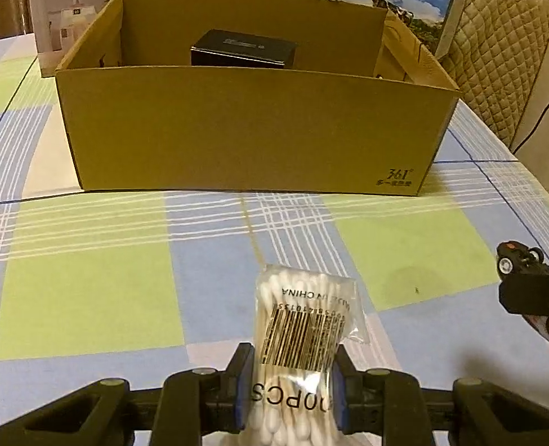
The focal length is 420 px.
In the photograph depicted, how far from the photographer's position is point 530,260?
0.18 m

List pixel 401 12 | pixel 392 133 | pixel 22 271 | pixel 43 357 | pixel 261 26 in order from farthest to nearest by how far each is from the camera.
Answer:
pixel 401 12 → pixel 261 26 → pixel 392 133 → pixel 22 271 → pixel 43 357

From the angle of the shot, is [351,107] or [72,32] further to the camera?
[72,32]

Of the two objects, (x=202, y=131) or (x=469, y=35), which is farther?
(x=469, y=35)

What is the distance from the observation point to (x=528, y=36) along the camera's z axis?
0.81 metres

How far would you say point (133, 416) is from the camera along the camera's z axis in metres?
0.09

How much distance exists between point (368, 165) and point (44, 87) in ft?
1.44

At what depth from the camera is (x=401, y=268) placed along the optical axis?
0.35 meters

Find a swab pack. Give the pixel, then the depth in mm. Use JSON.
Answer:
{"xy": [302, 340], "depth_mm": 139}

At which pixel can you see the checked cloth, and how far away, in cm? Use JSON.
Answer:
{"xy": [79, 289], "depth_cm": 29.8}

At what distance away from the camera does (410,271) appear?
1.137 ft

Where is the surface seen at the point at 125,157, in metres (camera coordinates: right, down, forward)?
(-0.130, -0.058, 0.347)

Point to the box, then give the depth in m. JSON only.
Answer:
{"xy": [248, 132], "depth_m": 0.340}

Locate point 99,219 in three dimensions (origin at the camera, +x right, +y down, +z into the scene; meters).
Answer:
(-0.155, -0.005, 0.350)

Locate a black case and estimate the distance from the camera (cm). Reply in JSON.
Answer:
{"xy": [242, 48], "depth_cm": 32.2}

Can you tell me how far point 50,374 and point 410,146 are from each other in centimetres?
34.8

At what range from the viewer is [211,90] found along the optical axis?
30.7cm

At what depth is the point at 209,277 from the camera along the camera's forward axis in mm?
321

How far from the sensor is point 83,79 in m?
0.29

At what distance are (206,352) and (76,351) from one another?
93 mm

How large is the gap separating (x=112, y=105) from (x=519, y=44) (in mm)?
939
